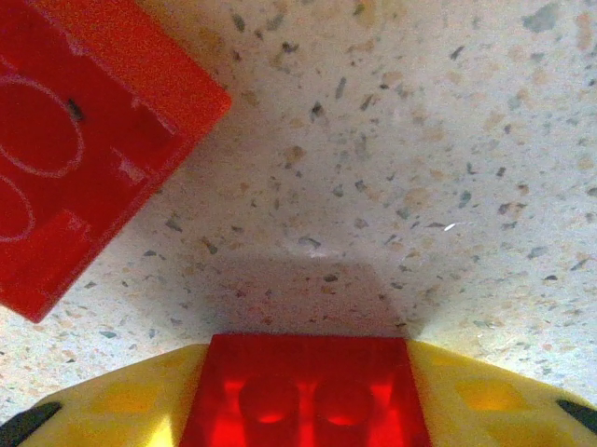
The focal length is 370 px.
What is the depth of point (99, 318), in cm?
9.5
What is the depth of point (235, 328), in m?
0.093
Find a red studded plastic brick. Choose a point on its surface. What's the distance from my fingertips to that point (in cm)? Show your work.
Where the fingertips would meet: pixel (305, 362), depth: about 9.3 cm
Red studded plastic brick: pixel (272, 390), depth: about 7.8 cm
Ahead = object depth - fingertip depth = 7.8 - 9.3 = -1.5 cm
Right of the fingertips: about -0.7 cm
Down from the fingertips: about 0.1 cm
Total distance = sqrt(ahead^2 + right^2 + down^2) = sqrt((-1.5)^2 + (-0.7)^2 + 0.1^2) = 1.7 cm
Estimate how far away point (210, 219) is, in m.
0.076
